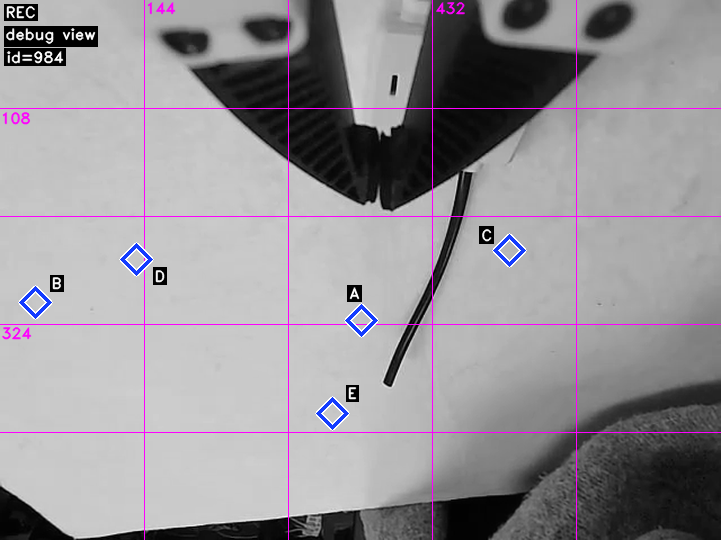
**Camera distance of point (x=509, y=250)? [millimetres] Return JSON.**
{"estimate_mm": 233}

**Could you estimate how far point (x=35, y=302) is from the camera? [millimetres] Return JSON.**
{"estimate_mm": 260}

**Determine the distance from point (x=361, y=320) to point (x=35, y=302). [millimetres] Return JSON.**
{"estimate_mm": 165}

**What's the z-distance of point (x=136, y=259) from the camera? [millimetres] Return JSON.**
{"estimate_mm": 243}

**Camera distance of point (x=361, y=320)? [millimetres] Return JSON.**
{"estimate_mm": 261}

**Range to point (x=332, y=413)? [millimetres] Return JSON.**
{"estimate_mm": 306}

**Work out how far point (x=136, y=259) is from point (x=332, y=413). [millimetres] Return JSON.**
{"estimate_mm": 141}

